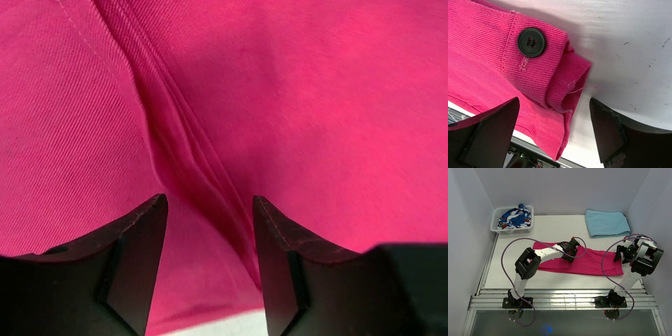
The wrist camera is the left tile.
**Question:** How far in front of the tool tip does the trousers @ 315,105 sit along the tool axis, ignoring sideways offset? Use m. Answer in JSON.
**Answer:** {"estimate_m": 0.033}

**Question:** Is the target, the trousers @ 315,105, left or right of where the fingers are? Answer in JSON.
**Answer:** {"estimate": "right"}

